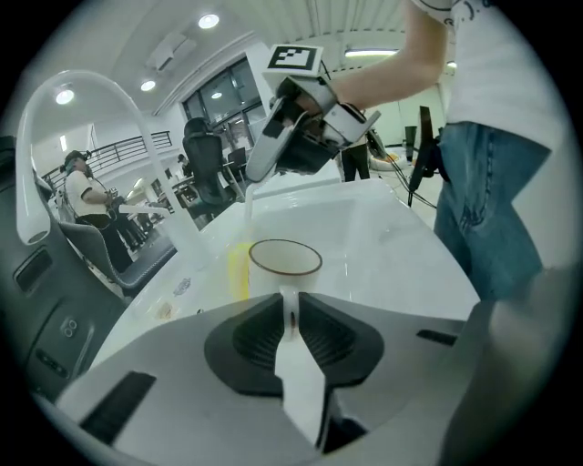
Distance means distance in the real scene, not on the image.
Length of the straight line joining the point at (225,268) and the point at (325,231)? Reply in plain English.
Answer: Straight-line distance, the point at (225,268) to the point at (325,231): 24.9 cm.
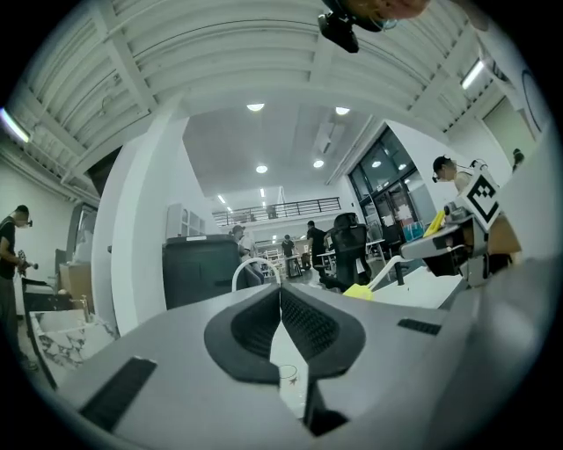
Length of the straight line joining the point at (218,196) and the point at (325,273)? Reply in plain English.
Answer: Straight-line distance, the point at (218,196) to the point at (325,273): 579.5 cm.
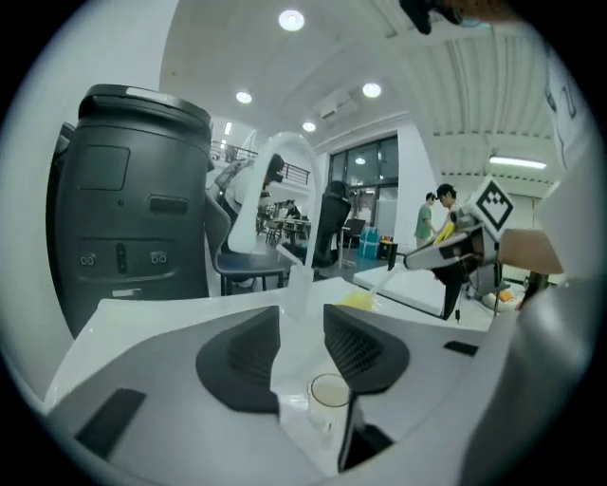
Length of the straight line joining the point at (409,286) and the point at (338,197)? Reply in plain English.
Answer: Straight-line distance, the point at (409,286) to the point at (338,197): 96.5 cm.
